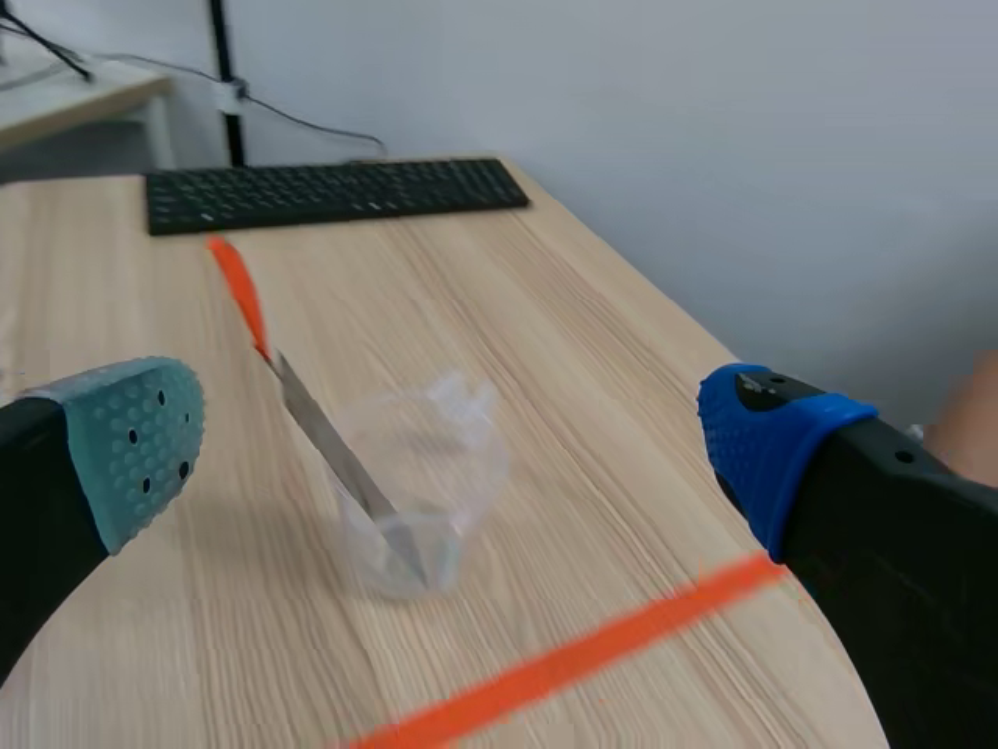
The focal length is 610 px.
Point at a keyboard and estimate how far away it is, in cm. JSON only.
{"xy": [336, 191], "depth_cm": 68.0}
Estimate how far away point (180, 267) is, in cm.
55.5
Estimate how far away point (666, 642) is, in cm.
34.7
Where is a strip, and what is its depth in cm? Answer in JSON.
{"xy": [577, 662], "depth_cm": 33.1}
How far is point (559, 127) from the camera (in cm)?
81.5
